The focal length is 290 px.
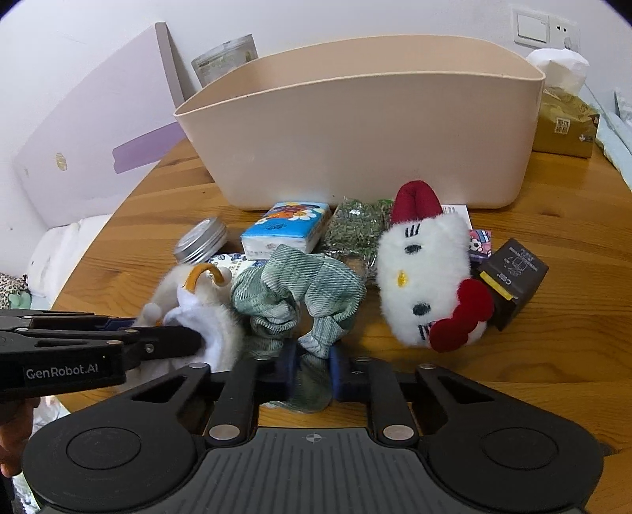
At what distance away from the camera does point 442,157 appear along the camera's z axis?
0.17 metres

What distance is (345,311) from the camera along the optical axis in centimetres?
12.2

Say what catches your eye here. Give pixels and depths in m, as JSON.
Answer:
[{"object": "beige plastic bin", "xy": [356, 131], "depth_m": 0.166}, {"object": "tissue pack", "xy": [288, 229], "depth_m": 0.185}, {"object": "green checked scrunchie", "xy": [296, 293], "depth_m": 0.121}, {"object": "small dark box", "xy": [514, 277], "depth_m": 0.136}, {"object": "red bow", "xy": [471, 312], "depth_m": 0.121}]

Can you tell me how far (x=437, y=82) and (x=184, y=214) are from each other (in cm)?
29.0

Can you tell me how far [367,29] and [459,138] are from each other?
0.50m

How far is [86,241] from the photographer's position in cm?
93.6

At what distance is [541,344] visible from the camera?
5.38 inches

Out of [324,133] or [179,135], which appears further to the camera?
[179,135]

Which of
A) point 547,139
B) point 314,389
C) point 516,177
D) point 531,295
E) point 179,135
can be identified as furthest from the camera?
point 179,135

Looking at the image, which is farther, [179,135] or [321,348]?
[179,135]

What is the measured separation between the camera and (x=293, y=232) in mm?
182

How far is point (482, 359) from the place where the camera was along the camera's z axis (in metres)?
0.14

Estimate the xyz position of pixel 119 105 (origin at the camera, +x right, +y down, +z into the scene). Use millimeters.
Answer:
(-557, -495, 601)

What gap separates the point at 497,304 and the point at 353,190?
0.423ft

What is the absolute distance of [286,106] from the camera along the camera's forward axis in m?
0.16

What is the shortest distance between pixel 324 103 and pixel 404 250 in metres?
0.10

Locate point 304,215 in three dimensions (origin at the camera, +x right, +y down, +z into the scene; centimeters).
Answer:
(-0.6, -4.4, 20.3)

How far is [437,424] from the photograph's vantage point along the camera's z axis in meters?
0.07
